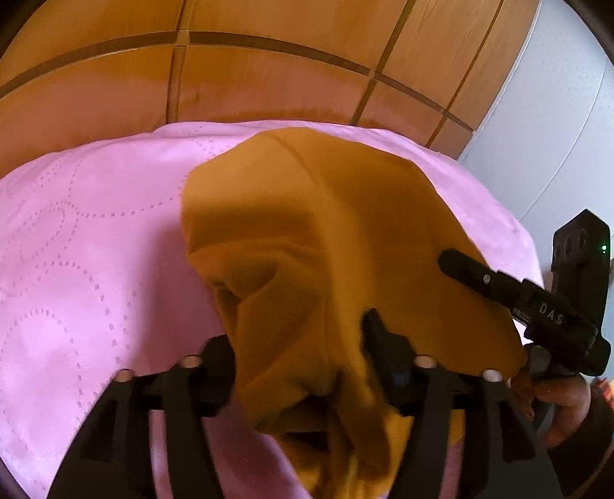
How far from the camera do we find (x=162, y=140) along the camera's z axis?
0.751 feet

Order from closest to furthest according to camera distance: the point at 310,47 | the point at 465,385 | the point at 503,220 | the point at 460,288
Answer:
the point at 465,385 → the point at 460,288 → the point at 310,47 → the point at 503,220

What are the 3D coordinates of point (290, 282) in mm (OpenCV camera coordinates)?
(-6, 11, 85)

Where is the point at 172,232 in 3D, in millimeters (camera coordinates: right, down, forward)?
(-95, -12, 153)

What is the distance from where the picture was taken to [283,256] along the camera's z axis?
0.294 ft

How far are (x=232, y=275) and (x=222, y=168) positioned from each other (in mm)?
74

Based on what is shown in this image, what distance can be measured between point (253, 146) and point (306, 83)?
0.326 metres

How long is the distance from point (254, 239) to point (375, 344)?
2.53 inches

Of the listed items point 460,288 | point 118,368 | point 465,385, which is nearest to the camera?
point 465,385

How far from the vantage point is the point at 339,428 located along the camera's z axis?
0.076m

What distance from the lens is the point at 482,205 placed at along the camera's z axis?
478 millimetres

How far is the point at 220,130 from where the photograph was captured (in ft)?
0.901

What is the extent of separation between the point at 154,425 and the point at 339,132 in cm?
46.7

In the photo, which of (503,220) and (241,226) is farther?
(503,220)

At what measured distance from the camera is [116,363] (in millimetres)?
86

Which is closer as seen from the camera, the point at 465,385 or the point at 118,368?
the point at 465,385

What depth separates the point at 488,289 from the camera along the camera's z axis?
116 millimetres

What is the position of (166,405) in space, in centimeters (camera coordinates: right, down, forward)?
(-3.9, 4.4, 4.9)

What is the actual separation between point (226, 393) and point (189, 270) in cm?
9.4

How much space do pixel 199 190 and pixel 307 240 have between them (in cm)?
6.9

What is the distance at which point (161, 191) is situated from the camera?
178 millimetres

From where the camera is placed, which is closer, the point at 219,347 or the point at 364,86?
the point at 219,347

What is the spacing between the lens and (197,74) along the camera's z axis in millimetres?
263
